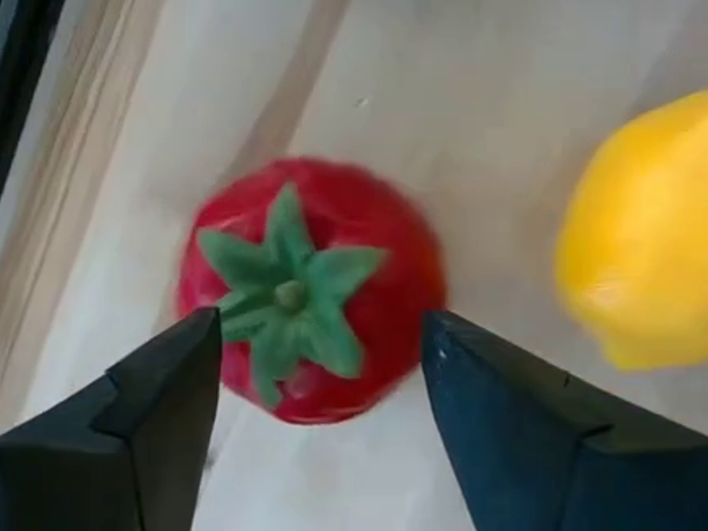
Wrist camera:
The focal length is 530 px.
Would sliding the lemon seen at (687, 224) a little rightward in the image bring it nearer to the red tomato seen at (309, 291)?
no
Which side of the gripper, left or right, faces away from the lemon seen at (687, 224) in the camera image?
left
